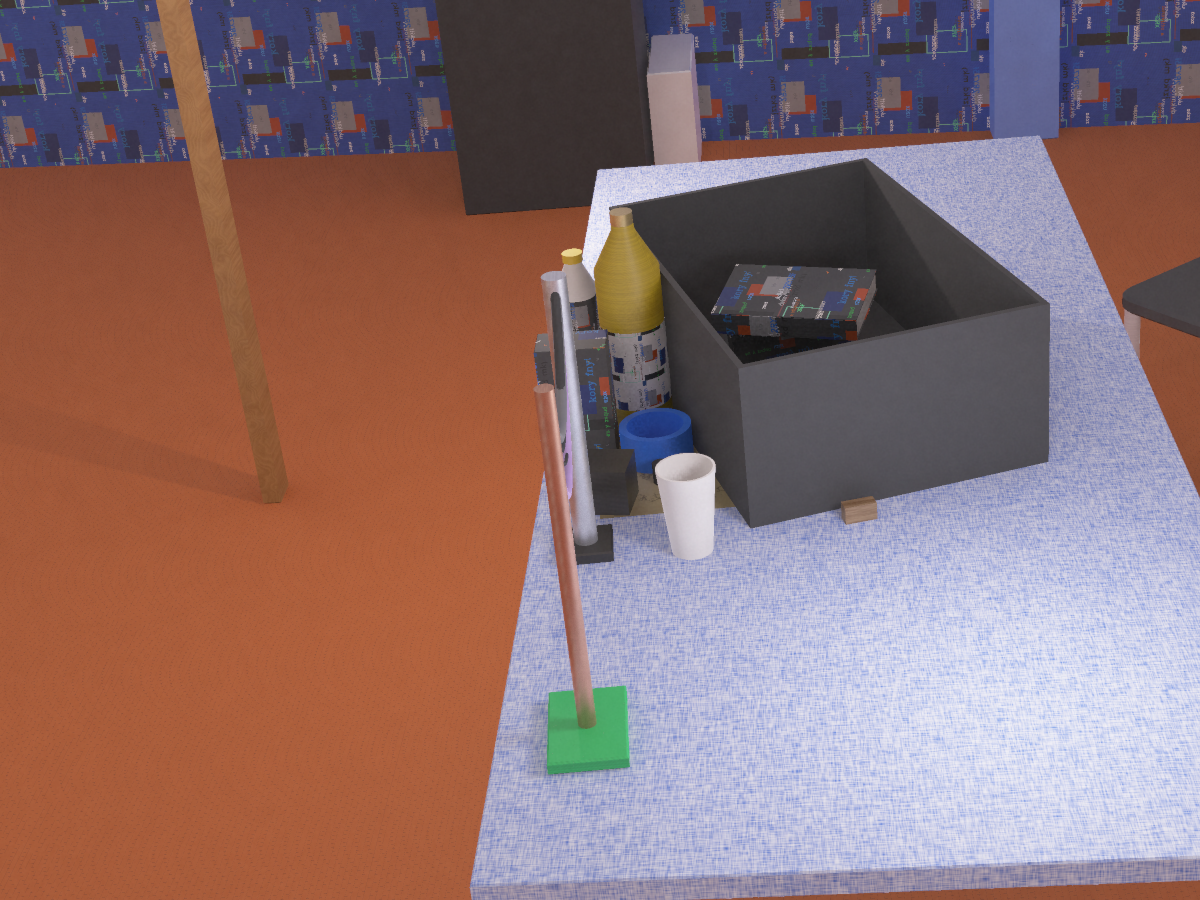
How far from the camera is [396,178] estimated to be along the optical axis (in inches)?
223.84

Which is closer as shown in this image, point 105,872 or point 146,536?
point 105,872

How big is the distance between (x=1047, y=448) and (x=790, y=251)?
610 millimetres

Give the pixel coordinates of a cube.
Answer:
(613, 480)

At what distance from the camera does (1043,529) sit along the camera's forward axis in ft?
7.437

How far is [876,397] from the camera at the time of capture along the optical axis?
7.553 feet

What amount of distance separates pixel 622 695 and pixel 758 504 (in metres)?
0.395

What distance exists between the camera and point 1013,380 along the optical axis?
2.342 meters

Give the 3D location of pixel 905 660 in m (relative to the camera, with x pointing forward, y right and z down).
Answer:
(2.058, 0.332, 0.229)

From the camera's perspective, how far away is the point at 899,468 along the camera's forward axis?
2.356 metres

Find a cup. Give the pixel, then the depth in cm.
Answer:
[688, 503], 224.2 cm

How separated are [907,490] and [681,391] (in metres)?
0.352

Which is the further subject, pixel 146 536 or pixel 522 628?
pixel 146 536

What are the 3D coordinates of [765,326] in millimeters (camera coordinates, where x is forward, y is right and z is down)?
(2591, 227, -169)

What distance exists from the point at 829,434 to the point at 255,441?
1.856m

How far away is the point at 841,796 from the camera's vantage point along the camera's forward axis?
6.122ft

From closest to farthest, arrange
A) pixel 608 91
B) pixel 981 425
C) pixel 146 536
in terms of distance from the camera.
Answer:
pixel 981 425 < pixel 146 536 < pixel 608 91

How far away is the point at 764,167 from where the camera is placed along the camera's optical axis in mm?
3476

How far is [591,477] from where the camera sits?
2.382m
